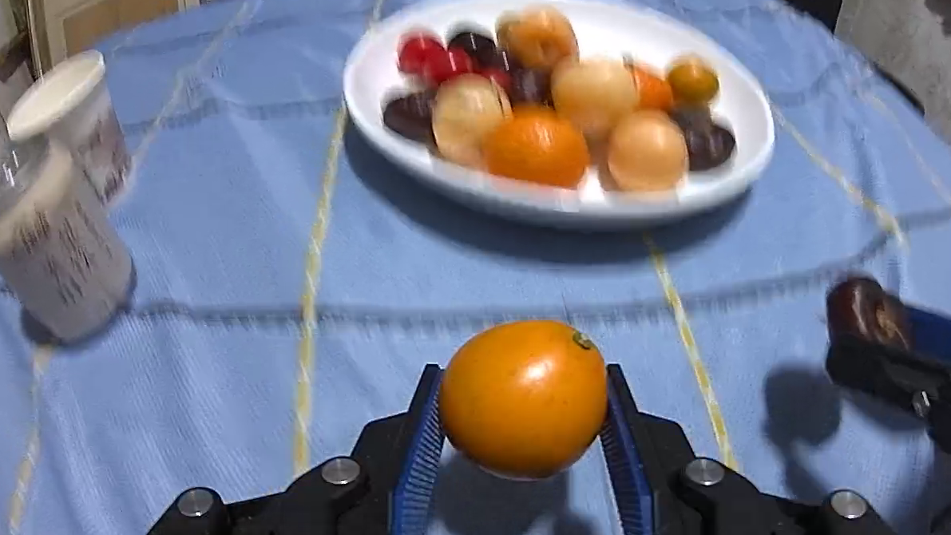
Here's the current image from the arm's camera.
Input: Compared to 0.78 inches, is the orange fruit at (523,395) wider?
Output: Yes.
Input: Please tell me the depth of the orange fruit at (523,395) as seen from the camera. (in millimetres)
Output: 95 millimetres.
